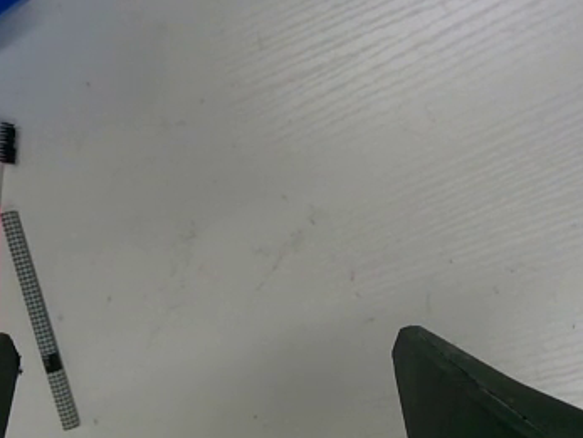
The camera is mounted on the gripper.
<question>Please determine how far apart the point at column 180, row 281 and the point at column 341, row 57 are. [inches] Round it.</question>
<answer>About 6 in, straight-line.</answer>
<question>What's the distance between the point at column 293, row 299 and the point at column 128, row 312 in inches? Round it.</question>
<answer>~4 in</answer>
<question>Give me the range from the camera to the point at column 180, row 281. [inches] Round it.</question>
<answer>It's 14 in away.</answer>
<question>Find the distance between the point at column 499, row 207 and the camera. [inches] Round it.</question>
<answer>It's 13 in away.</answer>
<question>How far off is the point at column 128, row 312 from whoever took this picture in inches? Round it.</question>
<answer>The point at column 128, row 312 sits about 14 in away.</answer>
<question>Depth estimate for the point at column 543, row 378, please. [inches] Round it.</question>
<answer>The depth is 13 in.</answer>
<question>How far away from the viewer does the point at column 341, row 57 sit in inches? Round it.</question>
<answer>I'd say 13 in.</answer>
